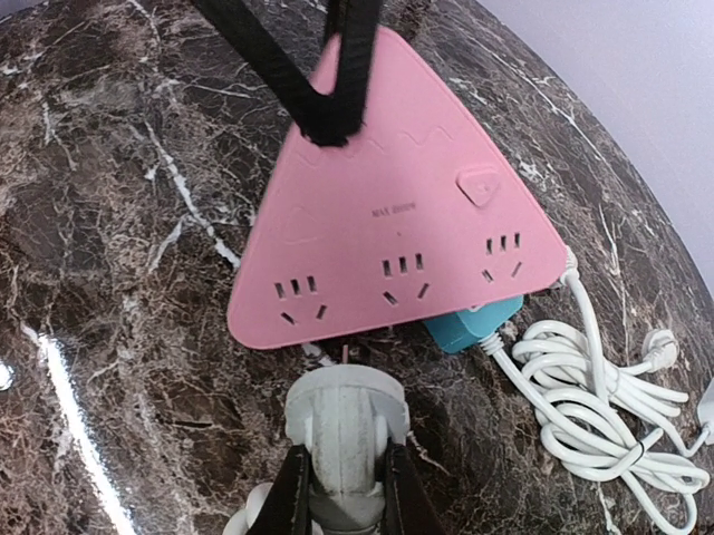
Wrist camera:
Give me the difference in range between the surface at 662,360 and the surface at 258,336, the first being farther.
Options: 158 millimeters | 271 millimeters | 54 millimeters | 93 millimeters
54 millimeters

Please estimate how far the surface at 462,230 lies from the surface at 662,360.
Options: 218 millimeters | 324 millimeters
218 millimeters

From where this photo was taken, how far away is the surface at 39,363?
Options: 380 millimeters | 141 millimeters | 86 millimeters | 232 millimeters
141 millimeters

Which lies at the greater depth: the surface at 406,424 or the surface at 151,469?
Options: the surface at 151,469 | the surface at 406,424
the surface at 151,469

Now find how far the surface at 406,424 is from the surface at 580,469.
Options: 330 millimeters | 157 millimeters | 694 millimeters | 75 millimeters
157 millimeters

